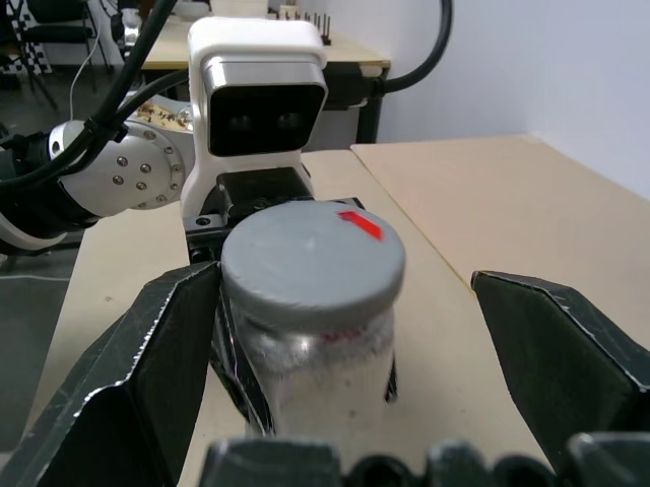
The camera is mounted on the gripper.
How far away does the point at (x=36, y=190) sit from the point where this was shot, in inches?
About 8.3 inches from the camera.

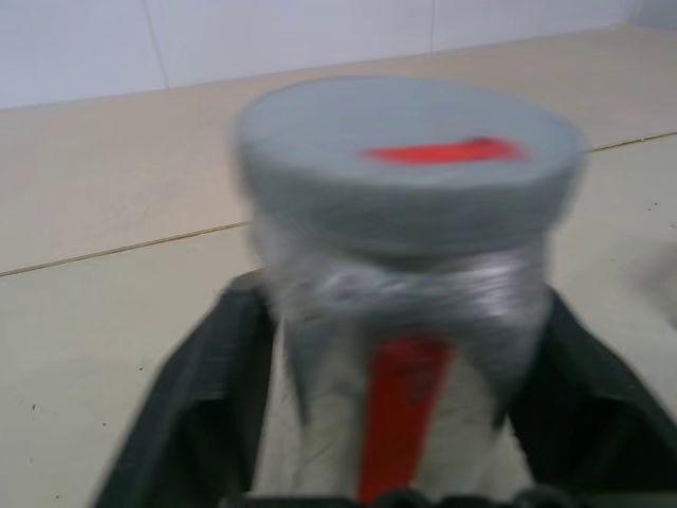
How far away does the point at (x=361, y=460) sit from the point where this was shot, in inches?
About 2.7 inches from the camera.

